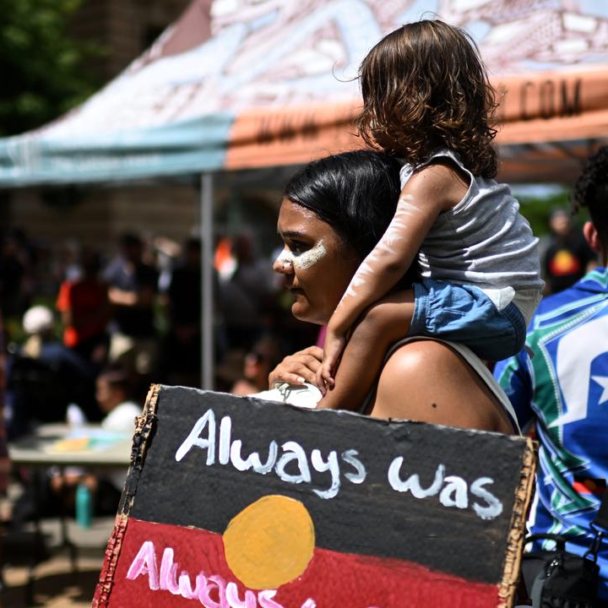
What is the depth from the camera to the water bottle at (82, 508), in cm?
696.5
